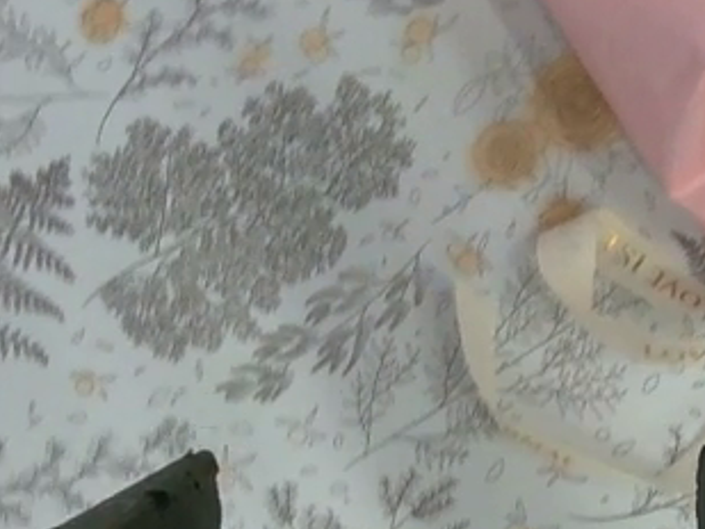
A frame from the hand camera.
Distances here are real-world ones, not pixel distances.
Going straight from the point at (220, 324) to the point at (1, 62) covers 15.0 centimetres.
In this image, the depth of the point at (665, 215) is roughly 39.5 centimetres.
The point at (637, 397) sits 38.5 centimetres from the camera.
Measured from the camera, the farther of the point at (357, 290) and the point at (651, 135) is the point at (357, 290).
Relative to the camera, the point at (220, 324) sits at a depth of 40.1 centimetres.
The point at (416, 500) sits 38.5 centimetres from the camera.
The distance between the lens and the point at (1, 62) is 42.2 centimetres.
